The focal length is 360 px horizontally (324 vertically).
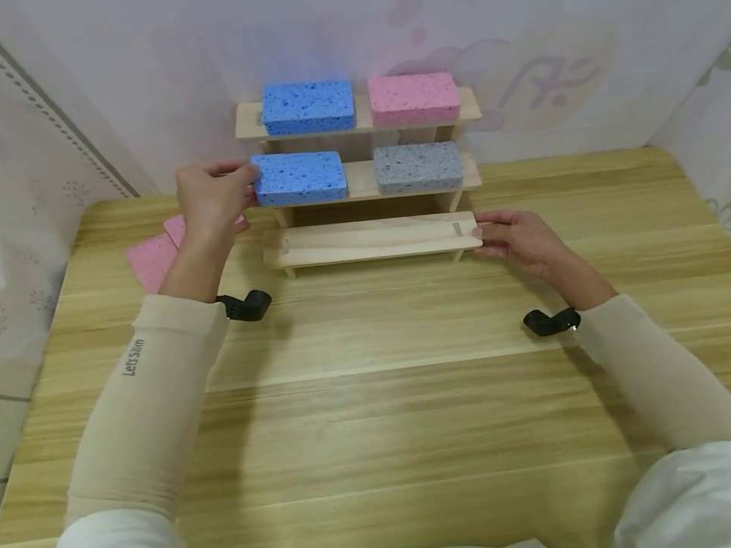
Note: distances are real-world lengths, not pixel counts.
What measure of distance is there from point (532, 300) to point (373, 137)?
14.01 inches

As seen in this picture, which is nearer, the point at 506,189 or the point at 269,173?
the point at 269,173

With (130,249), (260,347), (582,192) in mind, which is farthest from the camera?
(582,192)

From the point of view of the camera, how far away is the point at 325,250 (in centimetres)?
48.5

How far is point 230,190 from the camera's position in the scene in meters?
0.350

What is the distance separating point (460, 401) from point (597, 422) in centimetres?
16.6

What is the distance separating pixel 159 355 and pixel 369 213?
0.377m

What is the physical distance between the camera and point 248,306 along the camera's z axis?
37.3 centimetres

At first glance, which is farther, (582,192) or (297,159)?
(582,192)

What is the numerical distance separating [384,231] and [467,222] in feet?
0.391

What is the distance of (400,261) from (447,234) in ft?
0.258

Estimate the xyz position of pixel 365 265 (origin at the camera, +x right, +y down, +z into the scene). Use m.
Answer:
(0.000, -0.013, 0.513)

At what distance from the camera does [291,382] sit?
455 mm

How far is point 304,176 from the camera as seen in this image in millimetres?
427

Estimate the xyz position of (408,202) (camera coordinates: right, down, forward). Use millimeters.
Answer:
(71, -130, 580)

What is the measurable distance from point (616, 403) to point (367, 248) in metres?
0.380

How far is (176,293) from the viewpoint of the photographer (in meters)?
0.314

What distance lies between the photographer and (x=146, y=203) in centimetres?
58.0

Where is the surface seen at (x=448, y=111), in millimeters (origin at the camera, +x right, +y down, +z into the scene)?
(98, -212, 414)

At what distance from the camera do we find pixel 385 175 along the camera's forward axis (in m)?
0.437

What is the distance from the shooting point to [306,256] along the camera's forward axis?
1.578 ft

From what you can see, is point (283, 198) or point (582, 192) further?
point (582, 192)

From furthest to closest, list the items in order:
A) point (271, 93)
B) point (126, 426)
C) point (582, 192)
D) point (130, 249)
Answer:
1. point (582, 192)
2. point (130, 249)
3. point (271, 93)
4. point (126, 426)
